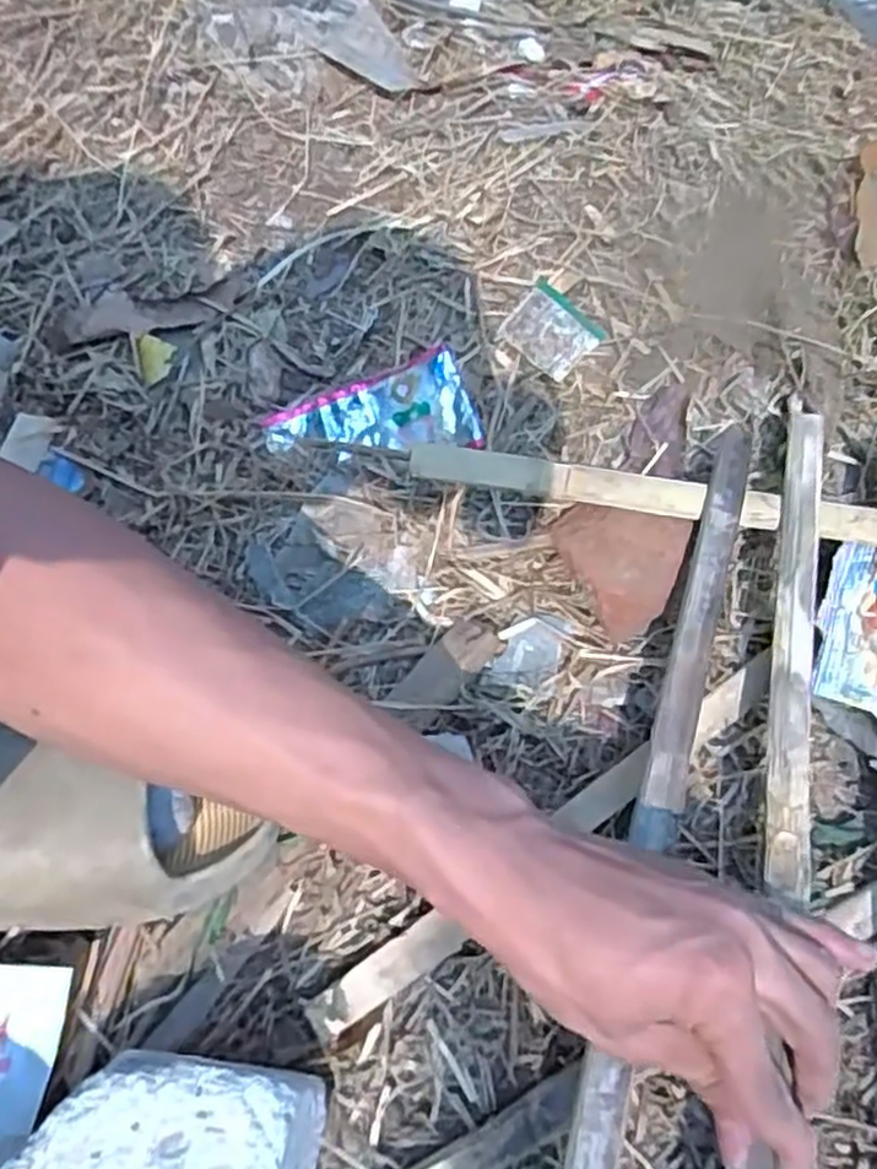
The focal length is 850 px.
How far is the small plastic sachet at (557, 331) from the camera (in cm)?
56.7
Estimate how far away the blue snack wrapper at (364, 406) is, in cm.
54.2
